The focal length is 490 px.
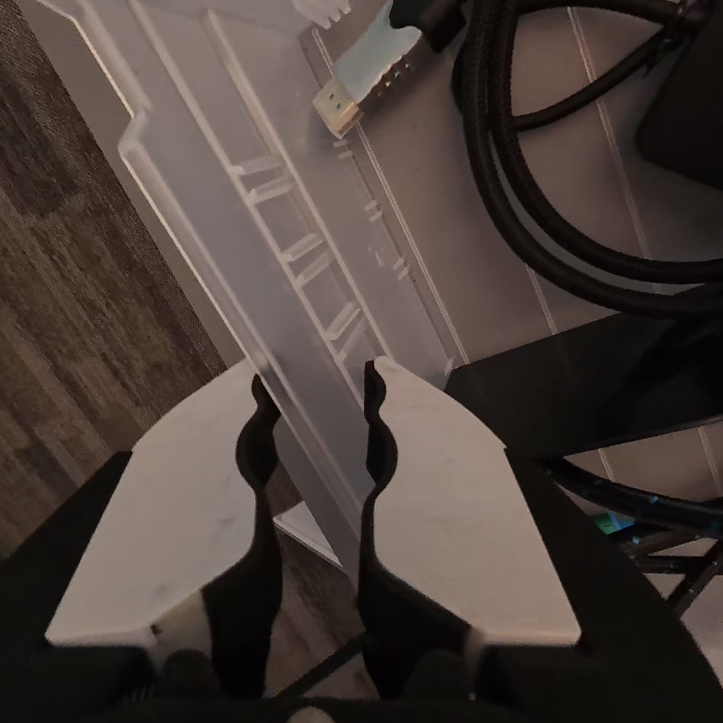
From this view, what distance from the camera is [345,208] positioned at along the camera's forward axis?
171mm

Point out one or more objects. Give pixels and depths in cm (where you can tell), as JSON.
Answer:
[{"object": "translucent plastic bin", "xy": [183, 75], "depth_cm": 11.8}, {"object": "metal-tipped plug", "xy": [380, 63], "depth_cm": 15.4}, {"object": "black braided cable", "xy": [495, 164]}, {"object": "blue-flecked black cable", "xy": [692, 520]}]

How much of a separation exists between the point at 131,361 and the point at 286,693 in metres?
0.95

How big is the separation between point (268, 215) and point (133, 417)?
1360 millimetres

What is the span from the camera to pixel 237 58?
136 mm

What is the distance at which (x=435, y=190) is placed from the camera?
0.611 ft

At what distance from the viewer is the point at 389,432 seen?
9.9cm

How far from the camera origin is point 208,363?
1.17 m

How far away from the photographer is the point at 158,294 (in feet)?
3.68

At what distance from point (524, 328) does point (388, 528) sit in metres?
0.14

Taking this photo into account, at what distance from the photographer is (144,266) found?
1.10 metres

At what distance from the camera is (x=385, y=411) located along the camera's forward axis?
0.11 metres

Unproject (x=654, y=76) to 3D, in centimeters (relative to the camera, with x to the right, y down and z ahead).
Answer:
(8.5, -8.2, 15.8)

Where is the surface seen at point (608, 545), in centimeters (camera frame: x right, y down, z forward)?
(3.8, 2.9, 7.7)

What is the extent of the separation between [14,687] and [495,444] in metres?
0.08
